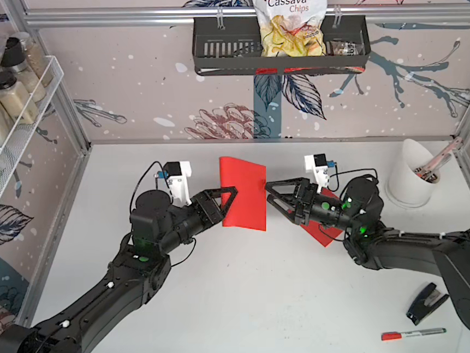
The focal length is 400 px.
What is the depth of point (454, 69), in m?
1.12
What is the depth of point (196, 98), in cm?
117.3
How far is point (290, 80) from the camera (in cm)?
114.8
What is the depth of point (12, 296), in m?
0.93
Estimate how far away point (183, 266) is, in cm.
74.9
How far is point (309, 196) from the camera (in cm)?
77.4
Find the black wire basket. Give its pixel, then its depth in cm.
(222, 46), 95.6 cm
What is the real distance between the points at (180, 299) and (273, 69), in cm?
56.8
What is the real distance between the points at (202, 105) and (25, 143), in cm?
52.1
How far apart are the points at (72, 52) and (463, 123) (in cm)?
115.4
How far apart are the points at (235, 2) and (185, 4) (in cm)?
12.1
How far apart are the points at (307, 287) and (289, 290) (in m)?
0.04
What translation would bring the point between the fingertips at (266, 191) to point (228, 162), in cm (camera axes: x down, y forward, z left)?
-6.2, -0.3, 8.0
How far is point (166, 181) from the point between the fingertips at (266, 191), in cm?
21.4
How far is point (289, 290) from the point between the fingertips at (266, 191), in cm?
25.4
